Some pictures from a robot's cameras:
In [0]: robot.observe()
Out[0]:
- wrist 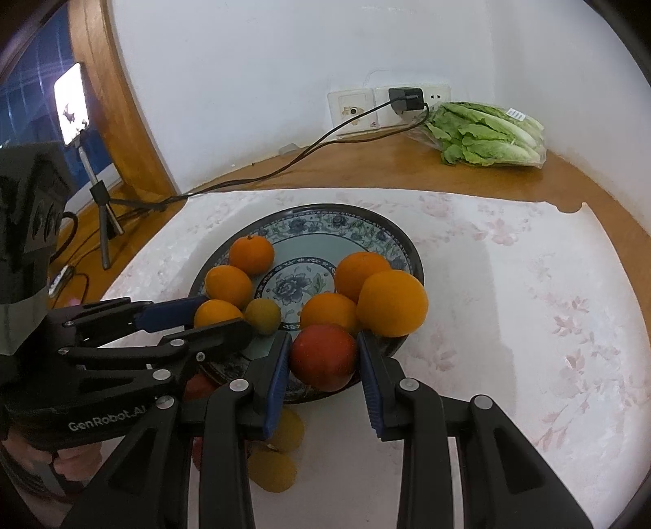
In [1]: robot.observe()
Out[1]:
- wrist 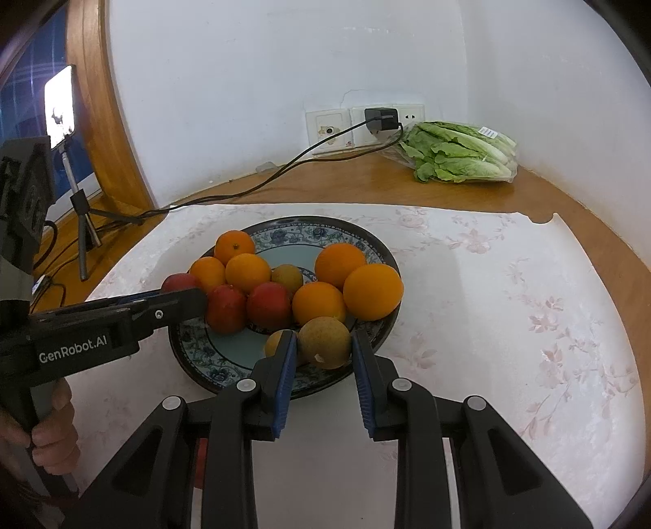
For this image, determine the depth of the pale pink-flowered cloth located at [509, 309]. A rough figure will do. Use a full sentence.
Along the camera's viewing axis, the pale pink-flowered cloth located at [509, 309] is 15 cm out.
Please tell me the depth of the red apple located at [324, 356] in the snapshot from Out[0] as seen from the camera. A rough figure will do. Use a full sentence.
The red apple located at [324, 356] in the snapshot from Out[0] is at a depth of 10 cm.
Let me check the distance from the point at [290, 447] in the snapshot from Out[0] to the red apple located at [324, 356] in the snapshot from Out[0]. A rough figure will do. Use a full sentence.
The distance separating the point at [290, 447] in the snapshot from Out[0] and the red apple located at [324, 356] in the snapshot from Out[0] is roughly 5 cm.
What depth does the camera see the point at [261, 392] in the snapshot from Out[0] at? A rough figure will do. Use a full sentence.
By my estimate, the point at [261, 392] in the snapshot from Out[0] is 8 cm from the camera.
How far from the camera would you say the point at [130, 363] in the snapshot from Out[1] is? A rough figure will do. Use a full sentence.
The distance from the camera to the point at [130, 363] in the snapshot from Out[1] comes out to 15 cm.
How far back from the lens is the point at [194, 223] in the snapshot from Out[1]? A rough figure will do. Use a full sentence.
The picture puts the point at [194, 223] in the snapshot from Out[1] at a depth of 32 cm.
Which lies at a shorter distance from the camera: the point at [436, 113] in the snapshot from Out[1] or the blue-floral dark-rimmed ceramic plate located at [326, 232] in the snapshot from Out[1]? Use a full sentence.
Looking at the point at [436, 113] in the snapshot from Out[1] and the blue-floral dark-rimmed ceramic plate located at [326, 232] in the snapshot from Out[1], what sits nearer the lens is the blue-floral dark-rimmed ceramic plate located at [326, 232] in the snapshot from Out[1].
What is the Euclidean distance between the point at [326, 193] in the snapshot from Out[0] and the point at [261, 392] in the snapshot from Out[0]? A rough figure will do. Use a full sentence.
From the point at [326, 193] in the snapshot from Out[0] to the point at [261, 392] in the snapshot from Out[0] it is 25 cm.
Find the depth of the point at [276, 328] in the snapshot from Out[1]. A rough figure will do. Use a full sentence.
The picture puts the point at [276, 328] in the snapshot from Out[1] at a depth of 15 cm.
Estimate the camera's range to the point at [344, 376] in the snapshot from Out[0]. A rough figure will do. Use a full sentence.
The scene depth at the point at [344, 376] in the snapshot from Out[0] is 10 cm.
